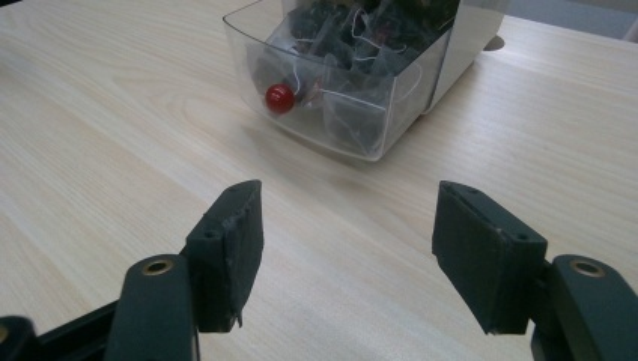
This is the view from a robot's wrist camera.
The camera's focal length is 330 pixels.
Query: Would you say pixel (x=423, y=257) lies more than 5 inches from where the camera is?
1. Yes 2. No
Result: 1.
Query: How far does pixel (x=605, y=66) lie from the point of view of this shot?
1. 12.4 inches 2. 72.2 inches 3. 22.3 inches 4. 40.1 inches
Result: 1.
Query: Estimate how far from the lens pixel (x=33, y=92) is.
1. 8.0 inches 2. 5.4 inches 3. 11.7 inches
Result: 3.
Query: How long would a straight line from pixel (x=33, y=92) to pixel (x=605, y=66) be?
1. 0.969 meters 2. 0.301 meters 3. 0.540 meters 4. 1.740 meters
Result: 3.
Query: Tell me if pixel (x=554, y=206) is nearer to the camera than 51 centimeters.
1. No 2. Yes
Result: 2.
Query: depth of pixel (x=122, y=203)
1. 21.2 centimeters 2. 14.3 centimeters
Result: 1.
